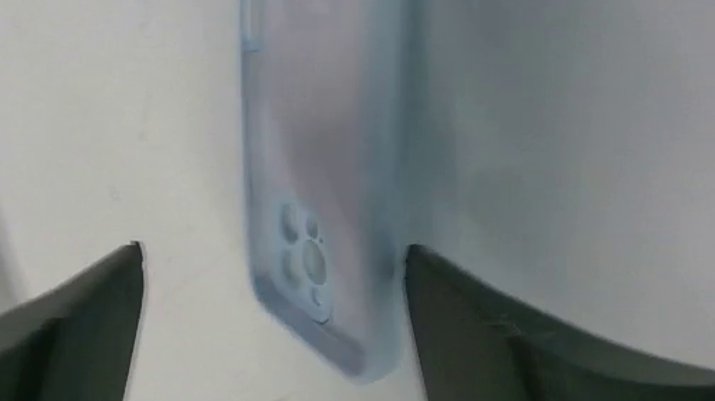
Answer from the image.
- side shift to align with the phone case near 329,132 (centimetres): right: 1.7
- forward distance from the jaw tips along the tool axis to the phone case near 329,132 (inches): 1.7
